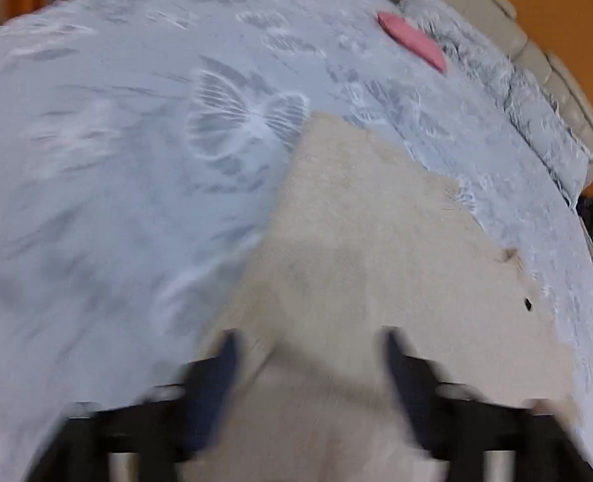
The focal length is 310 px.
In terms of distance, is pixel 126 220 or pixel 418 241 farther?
pixel 418 241

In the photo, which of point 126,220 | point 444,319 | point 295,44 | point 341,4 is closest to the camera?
point 126,220

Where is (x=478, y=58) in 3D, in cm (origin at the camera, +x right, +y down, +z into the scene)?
(75.3, -78.6, 95.9)

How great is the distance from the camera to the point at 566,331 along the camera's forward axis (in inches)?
16.45

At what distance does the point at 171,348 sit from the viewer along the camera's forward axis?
145mm

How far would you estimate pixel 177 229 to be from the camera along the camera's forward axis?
177 millimetres

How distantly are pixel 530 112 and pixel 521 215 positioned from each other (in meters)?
0.877

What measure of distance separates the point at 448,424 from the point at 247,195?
185 mm

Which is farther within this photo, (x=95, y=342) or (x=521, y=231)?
(x=521, y=231)

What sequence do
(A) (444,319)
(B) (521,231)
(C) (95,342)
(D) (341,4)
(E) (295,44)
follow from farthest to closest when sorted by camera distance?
(D) (341,4), (B) (521,231), (E) (295,44), (A) (444,319), (C) (95,342)

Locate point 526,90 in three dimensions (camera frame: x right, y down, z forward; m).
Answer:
(1.012, -0.689, 0.956)

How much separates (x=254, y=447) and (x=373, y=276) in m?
0.144

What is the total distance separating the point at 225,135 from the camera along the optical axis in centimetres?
22.8

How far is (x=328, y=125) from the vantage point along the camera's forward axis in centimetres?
28.5

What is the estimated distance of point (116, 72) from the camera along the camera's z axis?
0.206m

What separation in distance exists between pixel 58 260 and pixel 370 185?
0.250 meters

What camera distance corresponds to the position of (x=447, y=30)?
3.108 ft

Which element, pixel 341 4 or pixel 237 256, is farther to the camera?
pixel 341 4

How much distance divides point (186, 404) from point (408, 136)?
0.400m

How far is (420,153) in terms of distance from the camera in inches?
14.59

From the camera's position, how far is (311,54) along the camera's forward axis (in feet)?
1.206

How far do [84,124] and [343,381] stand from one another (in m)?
0.253

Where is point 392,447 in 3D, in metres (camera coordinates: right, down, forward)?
(0.063, 0.138, 0.163)
